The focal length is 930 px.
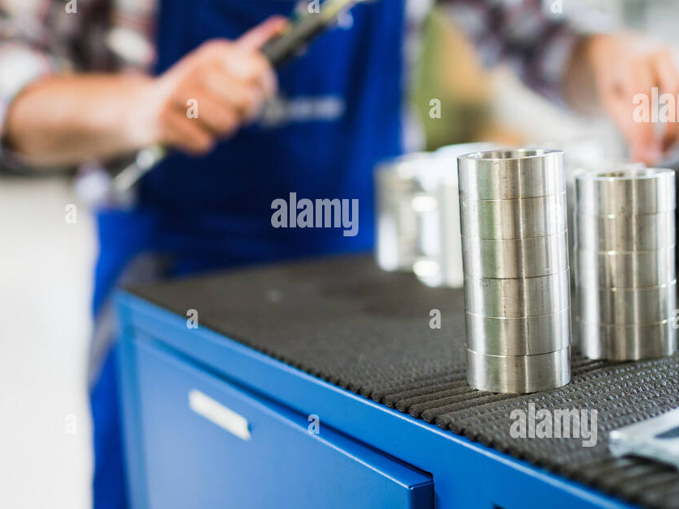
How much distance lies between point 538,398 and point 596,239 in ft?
0.52

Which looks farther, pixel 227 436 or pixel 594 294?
pixel 227 436

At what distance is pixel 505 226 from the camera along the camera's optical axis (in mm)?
665

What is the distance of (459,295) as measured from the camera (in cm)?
106

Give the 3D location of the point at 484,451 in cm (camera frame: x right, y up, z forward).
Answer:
(9, -13, 61)

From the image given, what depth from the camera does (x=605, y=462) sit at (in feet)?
1.85

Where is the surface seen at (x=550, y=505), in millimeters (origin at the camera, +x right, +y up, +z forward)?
(128, -152, 565)

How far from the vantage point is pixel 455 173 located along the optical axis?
42.2 inches

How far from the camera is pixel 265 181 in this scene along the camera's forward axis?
1.48m

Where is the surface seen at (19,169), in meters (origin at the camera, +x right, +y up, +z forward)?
(-3.22, 0.85, 9.24)

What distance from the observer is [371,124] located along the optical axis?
1.57 metres

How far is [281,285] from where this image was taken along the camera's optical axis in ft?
3.84

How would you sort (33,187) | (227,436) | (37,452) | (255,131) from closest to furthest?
(227,436) → (255,131) → (37,452) → (33,187)

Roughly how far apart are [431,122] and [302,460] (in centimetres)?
482

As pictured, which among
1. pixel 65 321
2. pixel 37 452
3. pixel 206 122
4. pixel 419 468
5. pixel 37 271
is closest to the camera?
pixel 419 468

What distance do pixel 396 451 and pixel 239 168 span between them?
0.85 m

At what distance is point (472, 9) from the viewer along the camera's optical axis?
1683 mm

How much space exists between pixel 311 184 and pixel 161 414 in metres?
0.54

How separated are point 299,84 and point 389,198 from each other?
422mm

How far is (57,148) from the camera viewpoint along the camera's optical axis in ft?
4.38

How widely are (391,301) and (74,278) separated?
4.21 metres

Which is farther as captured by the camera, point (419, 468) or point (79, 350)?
point (79, 350)

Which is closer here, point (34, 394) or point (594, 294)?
point (594, 294)
